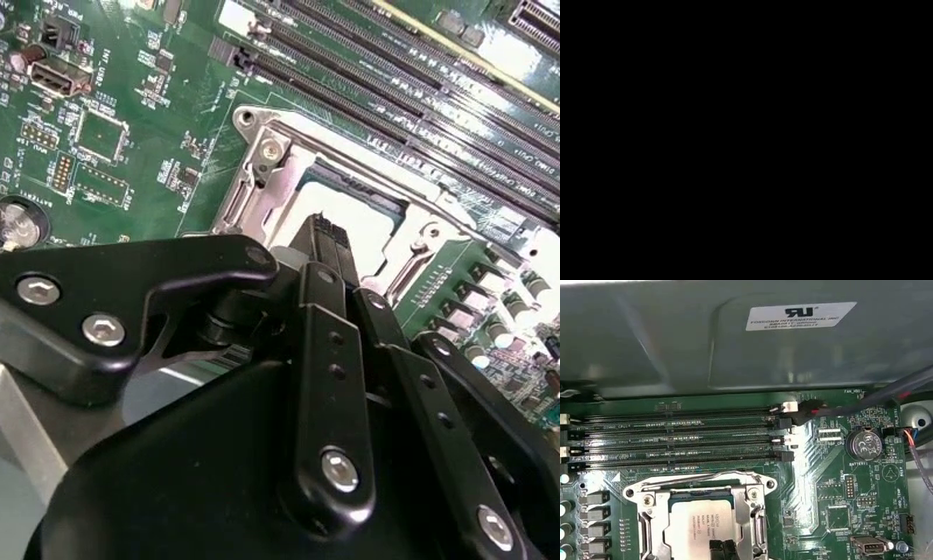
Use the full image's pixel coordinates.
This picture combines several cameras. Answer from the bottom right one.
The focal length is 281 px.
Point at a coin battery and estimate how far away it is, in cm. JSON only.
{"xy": [863, 443], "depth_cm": 18.6}
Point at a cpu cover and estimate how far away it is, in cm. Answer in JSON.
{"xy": [753, 524], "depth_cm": 18.1}
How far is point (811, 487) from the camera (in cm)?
19.0
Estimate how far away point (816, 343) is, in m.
0.11
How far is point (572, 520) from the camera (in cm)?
18.5
